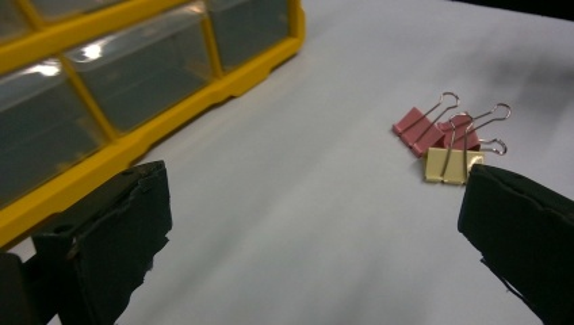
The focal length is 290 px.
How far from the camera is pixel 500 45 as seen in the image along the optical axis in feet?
1.261

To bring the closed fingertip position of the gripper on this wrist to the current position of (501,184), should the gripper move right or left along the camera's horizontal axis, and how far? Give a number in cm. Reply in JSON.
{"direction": "right", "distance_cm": 4.5}

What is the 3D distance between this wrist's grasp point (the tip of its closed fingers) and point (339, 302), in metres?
0.108

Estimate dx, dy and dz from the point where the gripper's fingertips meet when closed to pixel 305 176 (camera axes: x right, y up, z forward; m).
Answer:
(0.006, -0.004, 0.137)

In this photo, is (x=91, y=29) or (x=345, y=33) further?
(x=345, y=33)

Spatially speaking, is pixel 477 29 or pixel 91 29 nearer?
pixel 91 29

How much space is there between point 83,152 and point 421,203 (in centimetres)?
27.2

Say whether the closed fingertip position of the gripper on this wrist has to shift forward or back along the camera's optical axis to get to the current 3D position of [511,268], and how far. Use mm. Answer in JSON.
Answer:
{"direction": "back", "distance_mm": 41}

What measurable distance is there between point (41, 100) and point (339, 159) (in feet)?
0.742

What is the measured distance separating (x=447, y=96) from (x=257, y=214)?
0.242 m

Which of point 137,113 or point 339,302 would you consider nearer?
point 339,302

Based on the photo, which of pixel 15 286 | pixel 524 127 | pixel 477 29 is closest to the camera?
pixel 15 286

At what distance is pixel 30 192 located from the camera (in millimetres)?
216

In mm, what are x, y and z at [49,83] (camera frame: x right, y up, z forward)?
(-153, 51, 188)

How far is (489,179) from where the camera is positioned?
0.253ft

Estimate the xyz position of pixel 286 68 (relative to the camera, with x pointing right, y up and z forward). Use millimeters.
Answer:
(-1, 118, 366)

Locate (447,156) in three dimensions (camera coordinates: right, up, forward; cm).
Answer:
(12.7, 0.5, 23.2)

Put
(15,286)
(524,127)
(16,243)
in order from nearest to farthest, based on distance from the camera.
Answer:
(15,286), (16,243), (524,127)

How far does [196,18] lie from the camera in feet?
0.822

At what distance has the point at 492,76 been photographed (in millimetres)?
338

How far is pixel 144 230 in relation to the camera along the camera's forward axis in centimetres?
7.4

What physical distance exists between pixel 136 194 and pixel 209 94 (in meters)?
0.245

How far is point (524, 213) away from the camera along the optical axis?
68mm

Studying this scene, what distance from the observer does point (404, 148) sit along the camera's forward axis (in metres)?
0.267

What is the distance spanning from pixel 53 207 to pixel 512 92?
0.446 meters

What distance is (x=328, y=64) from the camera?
36.9 centimetres

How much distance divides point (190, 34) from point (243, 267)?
20.5cm
